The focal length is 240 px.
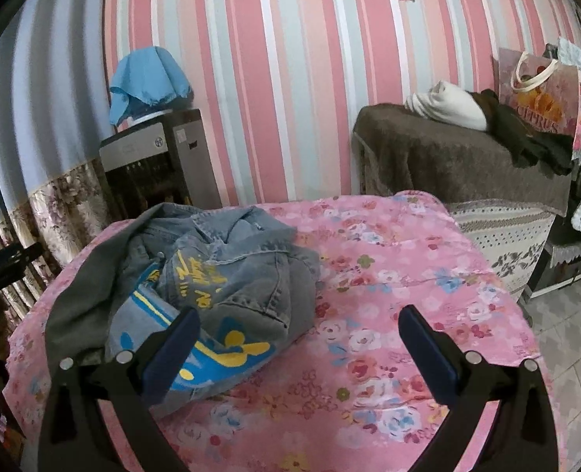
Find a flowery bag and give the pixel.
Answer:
[536,93]

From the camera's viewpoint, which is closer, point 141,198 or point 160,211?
point 160,211

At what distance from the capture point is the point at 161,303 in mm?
177

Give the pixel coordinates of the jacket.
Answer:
(220, 276)

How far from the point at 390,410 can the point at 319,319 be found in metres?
0.14

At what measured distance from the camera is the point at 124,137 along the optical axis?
64.1 cm

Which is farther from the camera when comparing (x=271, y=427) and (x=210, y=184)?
(x=210, y=184)

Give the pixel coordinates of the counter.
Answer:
(395, 292)

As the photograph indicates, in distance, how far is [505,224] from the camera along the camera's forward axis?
0.52 metres

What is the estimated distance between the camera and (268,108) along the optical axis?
34.10 inches

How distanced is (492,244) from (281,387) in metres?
0.74

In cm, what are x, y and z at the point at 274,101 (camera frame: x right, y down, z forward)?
(-6.6, -53.6, 84.9)

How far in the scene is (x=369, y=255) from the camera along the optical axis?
35.8 cm

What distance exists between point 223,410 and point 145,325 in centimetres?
11.4

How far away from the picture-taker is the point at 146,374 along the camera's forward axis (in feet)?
0.19

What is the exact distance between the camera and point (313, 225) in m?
0.48

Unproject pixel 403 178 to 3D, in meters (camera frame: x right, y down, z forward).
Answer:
(0.275, -0.141, 0.532)

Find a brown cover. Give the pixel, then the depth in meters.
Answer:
(454, 151), 0.441 meters

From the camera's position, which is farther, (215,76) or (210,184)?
(210,184)

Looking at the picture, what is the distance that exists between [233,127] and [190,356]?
0.95 meters

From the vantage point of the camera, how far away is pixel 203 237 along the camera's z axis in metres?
0.38
